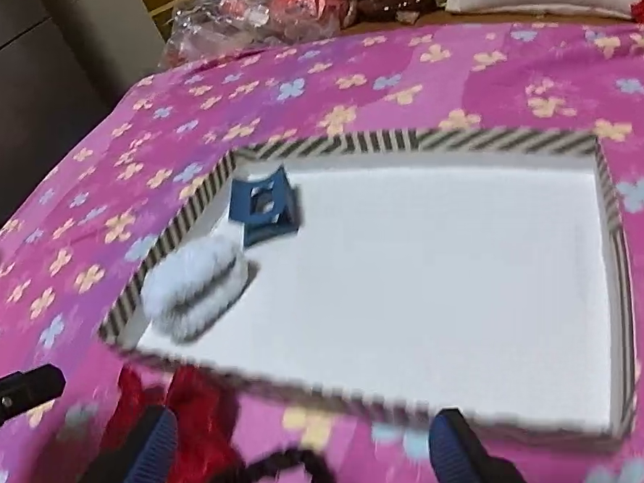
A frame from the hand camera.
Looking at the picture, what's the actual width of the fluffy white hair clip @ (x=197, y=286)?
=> 60mm
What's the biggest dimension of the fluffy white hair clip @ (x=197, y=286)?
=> 89mm
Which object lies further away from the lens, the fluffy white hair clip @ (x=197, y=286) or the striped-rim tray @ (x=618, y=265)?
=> the fluffy white hair clip
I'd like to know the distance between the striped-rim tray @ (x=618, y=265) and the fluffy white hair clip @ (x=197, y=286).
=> 268mm
